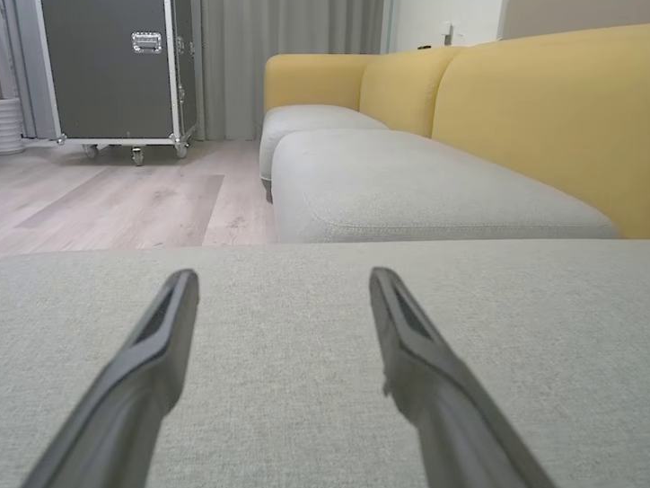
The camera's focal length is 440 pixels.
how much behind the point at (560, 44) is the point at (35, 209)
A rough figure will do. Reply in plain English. The point at (35, 209) is more remote from the camera than the point at (560, 44) by 0.6 m.
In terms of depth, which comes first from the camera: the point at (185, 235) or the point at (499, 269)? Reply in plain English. Of the point at (185, 235) and the point at (499, 269), the camera is closer to the point at (499, 269).
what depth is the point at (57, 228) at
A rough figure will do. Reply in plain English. The distance from the camera to the point at (57, 228) is 1.5 m.
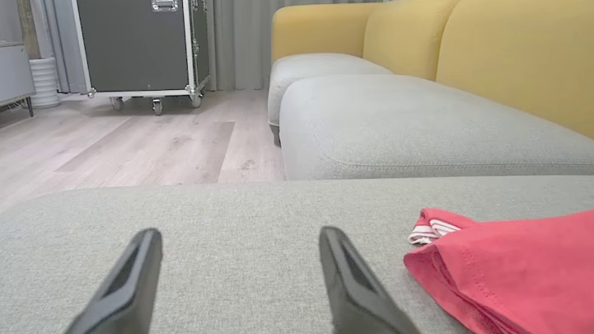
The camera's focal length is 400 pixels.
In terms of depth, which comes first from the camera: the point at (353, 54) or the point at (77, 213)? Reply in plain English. Of the point at (353, 54) and the point at (77, 213), the camera is closer to the point at (77, 213).
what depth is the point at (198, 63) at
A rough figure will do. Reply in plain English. The distance from the camera to the point at (198, 63) is 2.8 m.
